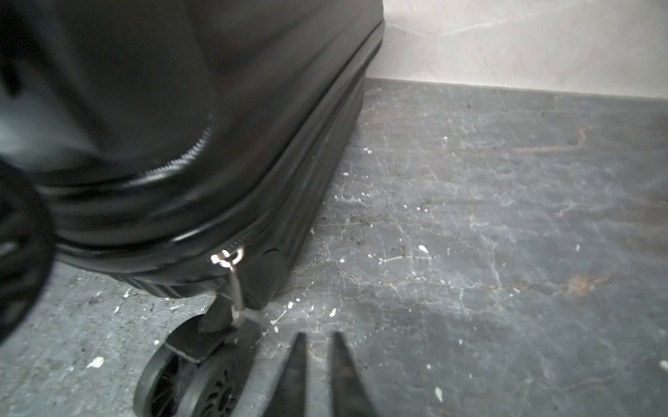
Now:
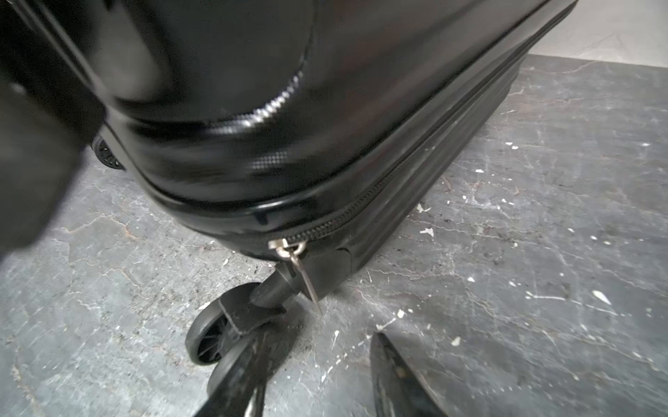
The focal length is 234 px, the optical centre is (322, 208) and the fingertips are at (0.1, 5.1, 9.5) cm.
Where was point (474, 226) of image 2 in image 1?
[343, 218]
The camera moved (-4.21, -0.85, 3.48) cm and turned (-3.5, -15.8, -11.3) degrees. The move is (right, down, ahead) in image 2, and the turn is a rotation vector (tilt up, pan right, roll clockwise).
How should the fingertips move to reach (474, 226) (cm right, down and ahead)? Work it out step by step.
In image 1: (343, 218)
Lens distortion: small
Corrected for the turn = (343, 218) rotated by (3.5, 15.8, 11.3) degrees = (410, 215)
Disparity in x = 410 - 474 = -64 px
Pixels from centre = 410 - 322 = 88 px
Depth = (focal length * move right - pixels from centre * move ahead) / disparity = (234 * (-4.21) - 88 * 3.48) / (-64) = (-985.14 - 306.24) / (-64) = -1291.38 / (-64) = 20.2 cm
Right of the camera ≈ 13.1 cm
Down from the camera ≈ 1.4 cm
From the fingertips = (right, down, depth) - fingertips = (13.1, 1.4, 20.2) - (0.1, 5.1, 9.5) = (13.0, -3.7, 10.7) cm
Would the fingertips close on that exact spot? no
